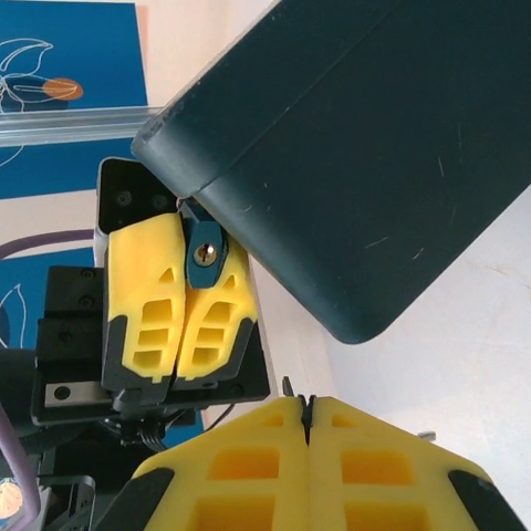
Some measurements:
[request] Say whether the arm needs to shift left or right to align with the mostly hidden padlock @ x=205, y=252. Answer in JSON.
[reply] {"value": "left"}
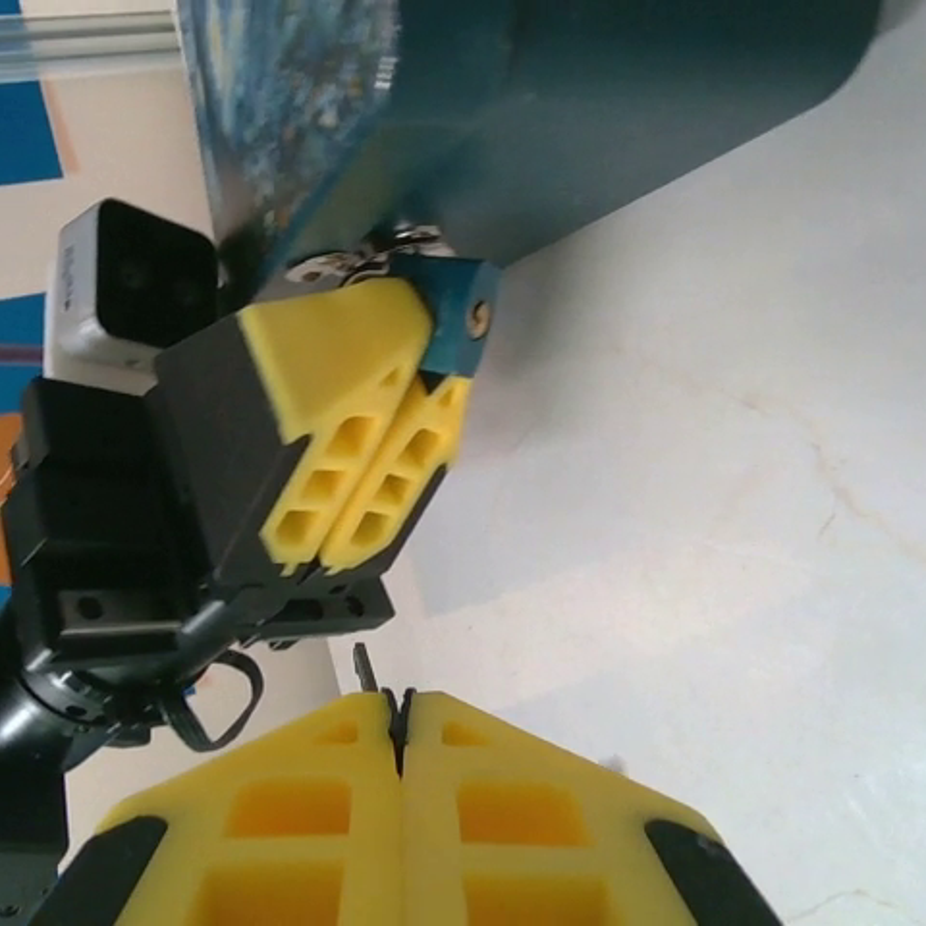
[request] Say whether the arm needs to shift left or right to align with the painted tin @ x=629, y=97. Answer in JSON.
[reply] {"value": "right"}
